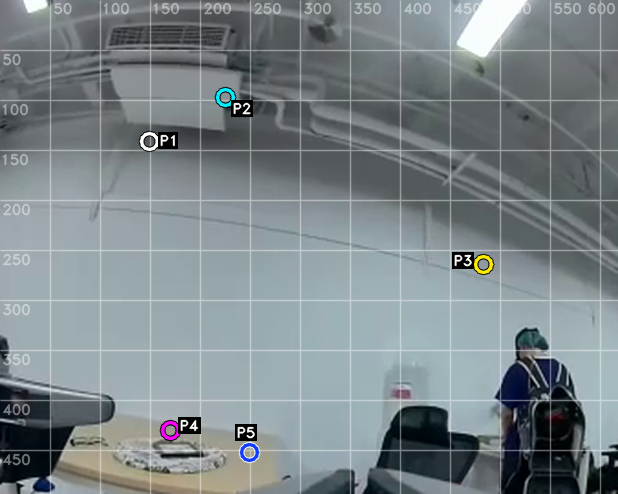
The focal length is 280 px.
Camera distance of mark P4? approximately 1.18 m
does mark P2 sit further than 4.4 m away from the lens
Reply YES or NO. NO
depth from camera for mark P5 approximately 0.98 m
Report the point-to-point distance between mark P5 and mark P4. approximately 0.51 m
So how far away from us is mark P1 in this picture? approximately 2.43 m
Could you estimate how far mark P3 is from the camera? approximately 2.26 m
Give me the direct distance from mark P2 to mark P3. approximately 2.48 m
